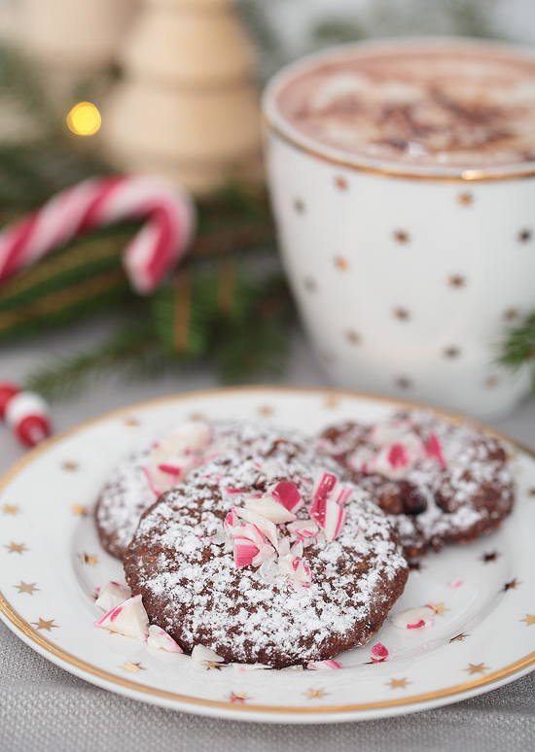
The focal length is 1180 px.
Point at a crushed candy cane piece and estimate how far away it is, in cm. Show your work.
Position in the image: (126, 619)
Edge pixels: (94, 622), (148, 619)
Size in the image = √((148 - 94)² + (622 - 619)²) = 54 px
True size ≈ 1.4 cm
Depth = focal length · true size / size in the image = 1180 · 1.4 / 54 = 30.6 cm
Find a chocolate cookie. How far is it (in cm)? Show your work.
Position in the image: (266, 563)
Edge pixels: (127, 551), (406, 574)
Size in the image = √((406 - 127)² + (574 - 551)²) = 280 px
True size ≈ 7.3 cm
Depth = focal length · true size / size in the image = 1180 · 7.3 / 280 = 30.8 cm
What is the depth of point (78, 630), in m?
0.31
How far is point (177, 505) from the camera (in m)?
0.32
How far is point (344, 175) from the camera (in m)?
0.39
